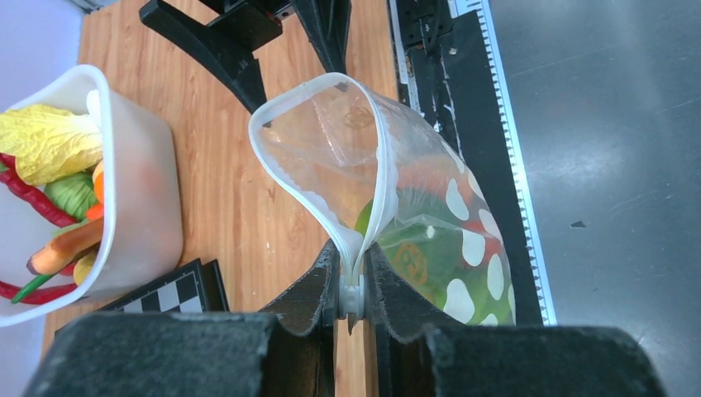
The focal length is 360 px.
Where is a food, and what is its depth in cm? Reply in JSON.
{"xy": [52, 138], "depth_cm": 52.0}
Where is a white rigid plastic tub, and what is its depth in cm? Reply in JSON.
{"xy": [142, 235], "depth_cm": 48.6}
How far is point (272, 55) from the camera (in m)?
0.582
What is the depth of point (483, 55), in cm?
45.2
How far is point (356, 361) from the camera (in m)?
0.093
